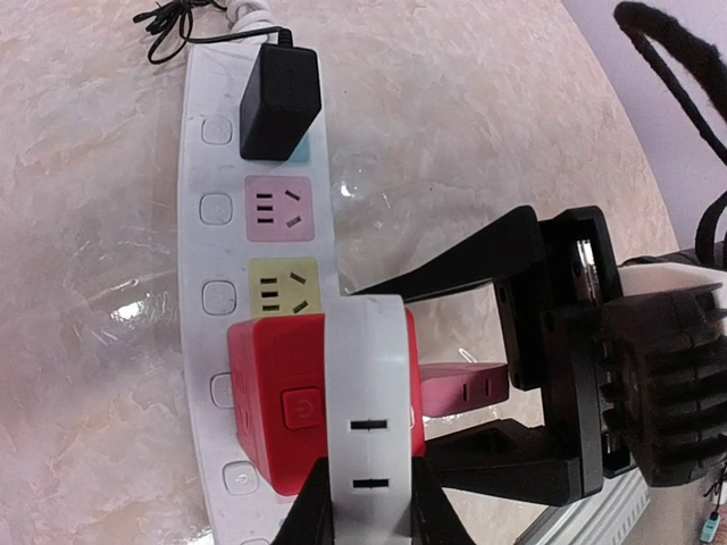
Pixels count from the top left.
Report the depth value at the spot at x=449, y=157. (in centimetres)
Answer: The camera is 28 centimetres from the spot at x=449, y=157.
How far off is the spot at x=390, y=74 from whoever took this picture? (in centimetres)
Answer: Somewhere near 27 centimetres.
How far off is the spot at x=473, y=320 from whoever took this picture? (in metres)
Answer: Its depth is about 0.27 metres.
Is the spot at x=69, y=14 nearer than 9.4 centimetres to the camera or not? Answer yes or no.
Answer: no
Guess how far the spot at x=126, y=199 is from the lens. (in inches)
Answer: It's roughly 7 inches from the lens.
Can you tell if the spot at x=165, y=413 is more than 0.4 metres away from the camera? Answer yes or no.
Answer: no
